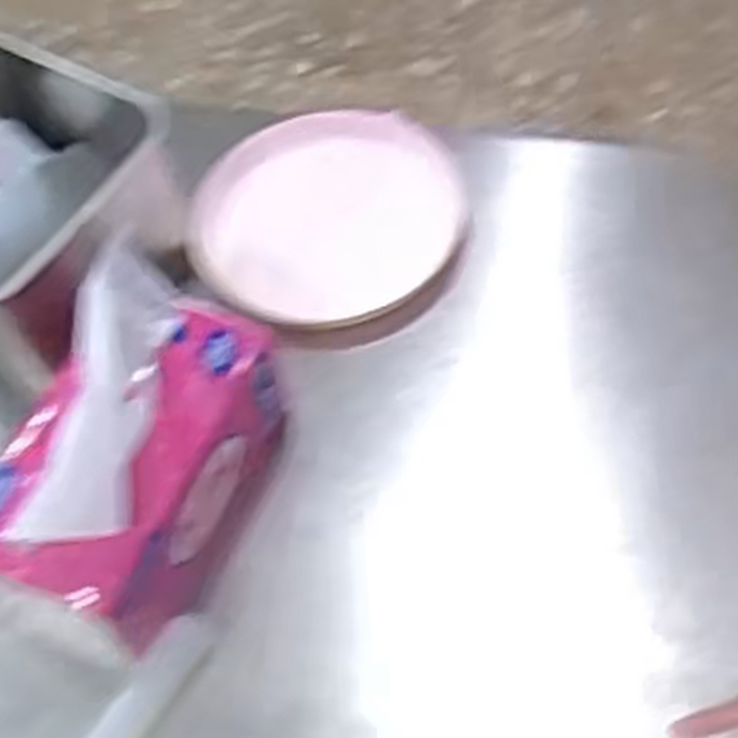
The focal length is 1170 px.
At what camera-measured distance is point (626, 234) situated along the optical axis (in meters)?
0.78

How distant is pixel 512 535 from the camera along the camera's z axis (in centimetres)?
67.0

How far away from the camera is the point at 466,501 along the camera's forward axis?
686mm

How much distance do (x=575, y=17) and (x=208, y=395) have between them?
4.821ft

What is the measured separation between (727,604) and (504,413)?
0.18 meters

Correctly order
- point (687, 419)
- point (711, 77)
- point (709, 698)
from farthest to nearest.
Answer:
1. point (711, 77)
2. point (687, 419)
3. point (709, 698)

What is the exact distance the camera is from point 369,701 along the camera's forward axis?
627mm

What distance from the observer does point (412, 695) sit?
2.059 ft

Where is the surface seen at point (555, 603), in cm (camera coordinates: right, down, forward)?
(10.4, 13.1, 64.6)

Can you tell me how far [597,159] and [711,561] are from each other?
0.31m

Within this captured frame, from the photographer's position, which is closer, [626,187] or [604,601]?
[604,601]

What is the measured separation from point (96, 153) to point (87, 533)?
0.998 ft

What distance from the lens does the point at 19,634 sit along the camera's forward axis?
67.6 centimetres

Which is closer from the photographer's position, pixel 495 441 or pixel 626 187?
pixel 495 441

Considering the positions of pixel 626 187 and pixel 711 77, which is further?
pixel 711 77

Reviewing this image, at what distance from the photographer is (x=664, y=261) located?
766 millimetres

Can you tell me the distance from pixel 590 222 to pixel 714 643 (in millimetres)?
304

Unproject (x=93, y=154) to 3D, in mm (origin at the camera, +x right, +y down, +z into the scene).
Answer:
(-180, -141, 798)

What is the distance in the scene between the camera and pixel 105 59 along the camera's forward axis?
2.07 meters

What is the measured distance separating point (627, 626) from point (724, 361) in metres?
0.18

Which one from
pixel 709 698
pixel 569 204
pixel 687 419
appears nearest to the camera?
pixel 709 698

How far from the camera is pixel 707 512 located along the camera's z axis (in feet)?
2.17

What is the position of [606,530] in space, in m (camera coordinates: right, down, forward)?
(0.137, 0.093, 0.663)
